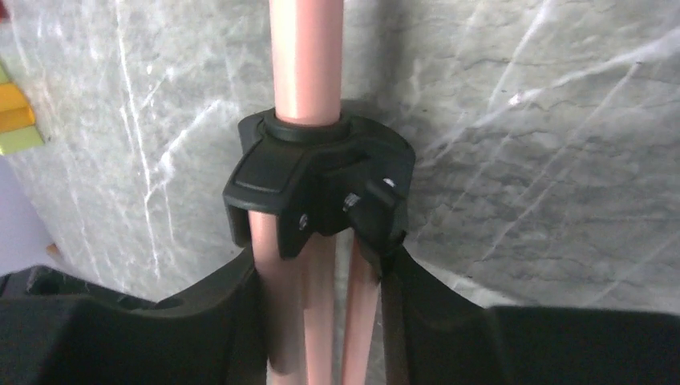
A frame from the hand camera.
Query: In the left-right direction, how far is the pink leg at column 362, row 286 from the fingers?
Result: right by 12 millimetres
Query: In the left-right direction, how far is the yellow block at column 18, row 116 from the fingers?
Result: left by 292 millimetres
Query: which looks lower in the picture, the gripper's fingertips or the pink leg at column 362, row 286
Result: the pink leg at column 362, row 286
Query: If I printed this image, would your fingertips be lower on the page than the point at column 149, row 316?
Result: no
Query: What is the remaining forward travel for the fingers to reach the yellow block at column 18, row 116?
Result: 169 millimetres
